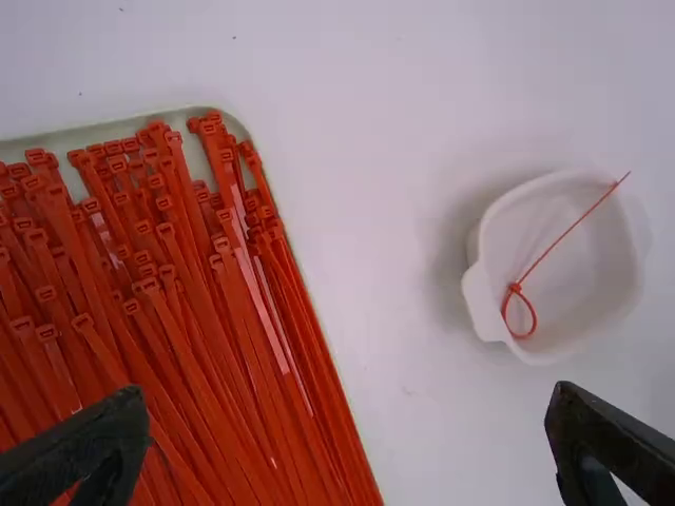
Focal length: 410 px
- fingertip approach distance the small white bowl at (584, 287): 11 in
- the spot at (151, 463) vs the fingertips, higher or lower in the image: lower
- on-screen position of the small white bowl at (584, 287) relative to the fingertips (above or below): above
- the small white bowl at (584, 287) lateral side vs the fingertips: right
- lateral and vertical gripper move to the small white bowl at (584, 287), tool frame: right 9 in, down 5 in
